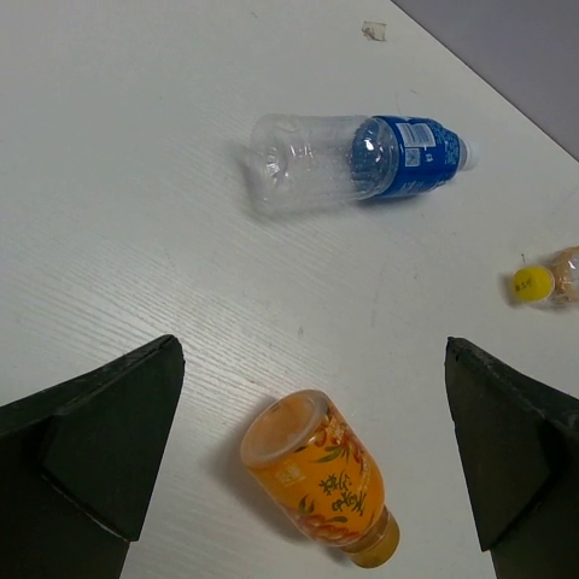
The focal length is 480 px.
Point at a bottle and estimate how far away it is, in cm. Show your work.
Location: (302, 451)
Edges: (286, 514), (368, 454)
Span in pixels = sqrt((368 - 286)^2 + (514 - 454)^2) = 102 px
Actual span: about 5.8 cm
Depth = focal length * actual span / span in pixels = 480 * 5.8 / 102 = 27.3 cm
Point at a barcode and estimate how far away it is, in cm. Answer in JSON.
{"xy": [416, 135], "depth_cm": 36.1}
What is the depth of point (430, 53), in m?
0.48
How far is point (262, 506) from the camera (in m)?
0.31
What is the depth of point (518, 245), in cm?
47.9
